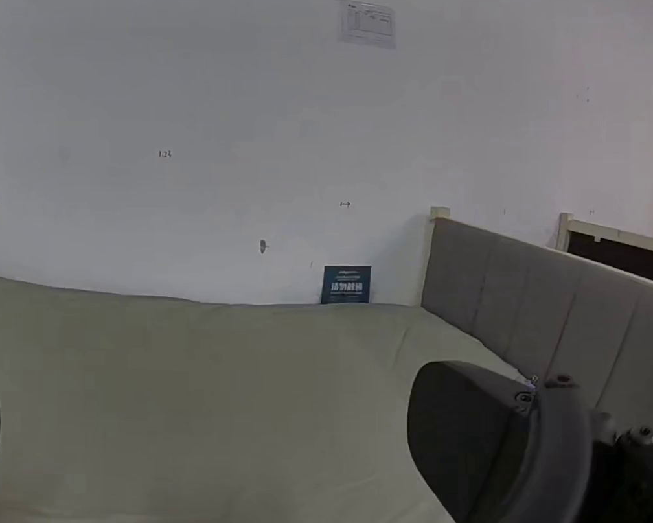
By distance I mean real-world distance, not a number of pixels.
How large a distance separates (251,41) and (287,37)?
12.5cm

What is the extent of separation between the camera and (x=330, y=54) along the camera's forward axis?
1.116 meters

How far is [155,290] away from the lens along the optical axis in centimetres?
114.2

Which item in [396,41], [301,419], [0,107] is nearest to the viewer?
[301,419]

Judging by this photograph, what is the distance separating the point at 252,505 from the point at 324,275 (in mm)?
914

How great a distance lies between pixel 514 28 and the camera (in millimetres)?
1331

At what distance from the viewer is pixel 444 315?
1178 mm

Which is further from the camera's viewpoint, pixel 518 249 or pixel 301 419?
pixel 518 249

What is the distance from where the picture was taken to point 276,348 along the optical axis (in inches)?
36.43

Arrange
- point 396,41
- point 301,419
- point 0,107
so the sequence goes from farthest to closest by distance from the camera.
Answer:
point 396,41
point 0,107
point 301,419

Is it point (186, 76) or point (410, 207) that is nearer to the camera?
point (186, 76)

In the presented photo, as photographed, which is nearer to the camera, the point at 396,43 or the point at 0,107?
the point at 0,107

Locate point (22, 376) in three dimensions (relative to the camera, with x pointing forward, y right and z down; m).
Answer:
(0.530, -0.556, 0.264)

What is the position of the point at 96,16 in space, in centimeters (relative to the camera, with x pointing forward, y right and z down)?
(83.0, -70.5, -78.7)

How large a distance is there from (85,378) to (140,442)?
0.215m

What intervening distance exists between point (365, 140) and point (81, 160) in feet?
3.160

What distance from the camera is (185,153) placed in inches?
41.58

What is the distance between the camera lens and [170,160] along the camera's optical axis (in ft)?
3.435

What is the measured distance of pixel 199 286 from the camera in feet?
3.888

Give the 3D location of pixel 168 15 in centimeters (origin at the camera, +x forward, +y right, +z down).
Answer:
(91.1, -46.9, -78.3)

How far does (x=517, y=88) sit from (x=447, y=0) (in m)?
0.478

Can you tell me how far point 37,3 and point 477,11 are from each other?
5.663 ft

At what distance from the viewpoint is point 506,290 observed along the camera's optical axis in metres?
0.922
